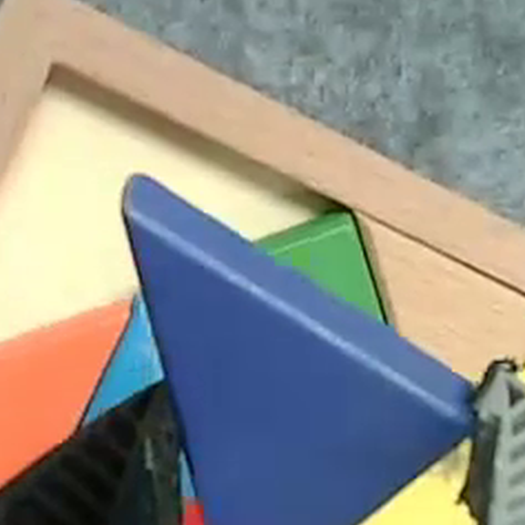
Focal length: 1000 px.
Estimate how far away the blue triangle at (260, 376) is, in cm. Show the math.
Physical span ≈ 3.0 cm
Opposite edges: (174, 400), (400, 339)
Span in the image = sqrt((400 - 174)^2 + (400 - 339)^2) = 234 px
Depth = focal length * physical span / span in the image = 1000 * 3.0 / 234 = 12.8 cm
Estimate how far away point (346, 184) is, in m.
0.162
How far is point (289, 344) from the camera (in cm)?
12.3
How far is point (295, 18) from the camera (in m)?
0.165
